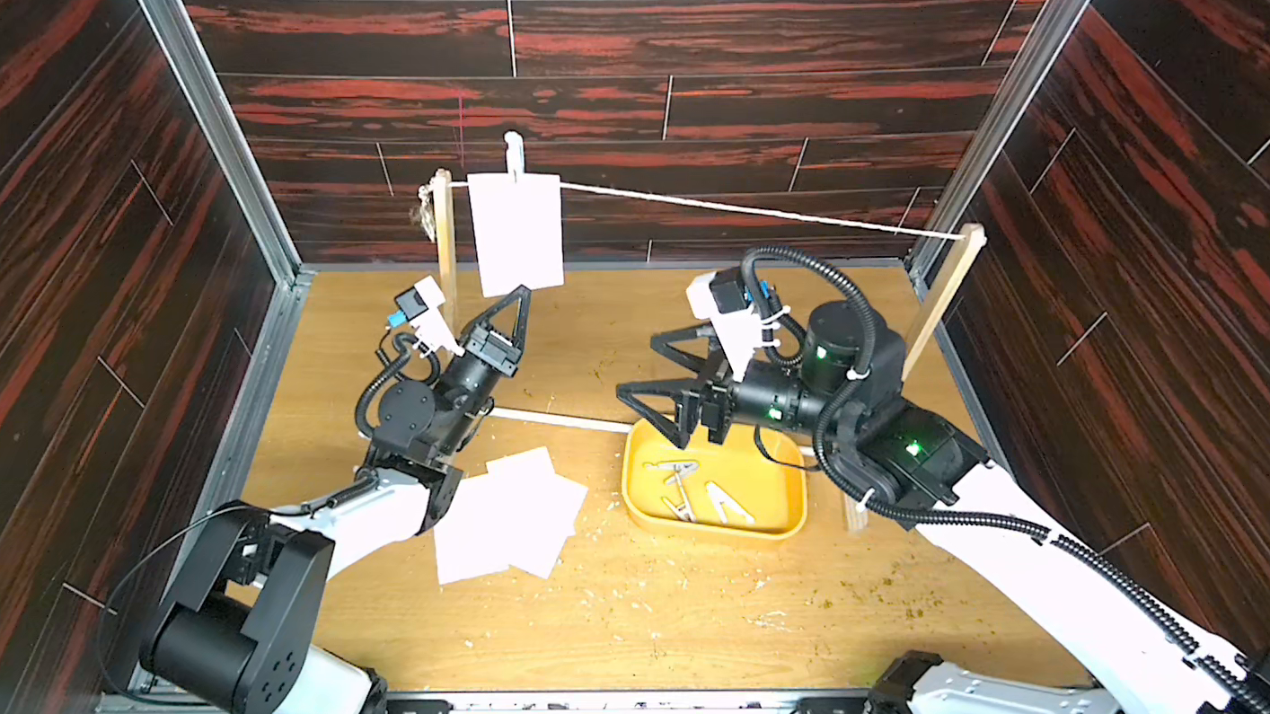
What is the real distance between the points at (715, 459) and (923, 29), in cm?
66.2
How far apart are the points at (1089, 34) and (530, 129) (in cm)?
76.0
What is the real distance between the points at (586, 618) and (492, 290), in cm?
43.6
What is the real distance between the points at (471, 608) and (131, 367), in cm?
52.4
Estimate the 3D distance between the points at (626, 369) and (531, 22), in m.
0.536
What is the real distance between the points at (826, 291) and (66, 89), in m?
1.138
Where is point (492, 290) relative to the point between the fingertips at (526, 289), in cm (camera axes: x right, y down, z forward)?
-3.7, 0.2, -1.5
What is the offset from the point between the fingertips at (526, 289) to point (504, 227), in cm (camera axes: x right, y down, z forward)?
-2.1, -6.4, -4.2
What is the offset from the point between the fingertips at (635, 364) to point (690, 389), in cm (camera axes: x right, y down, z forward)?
3.7, 1.6, -9.2
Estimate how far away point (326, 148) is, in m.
1.051
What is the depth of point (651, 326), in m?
1.140
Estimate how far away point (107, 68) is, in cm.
79.1
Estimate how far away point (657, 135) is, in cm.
102.4
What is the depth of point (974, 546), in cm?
47.0
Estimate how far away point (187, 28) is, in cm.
90.1
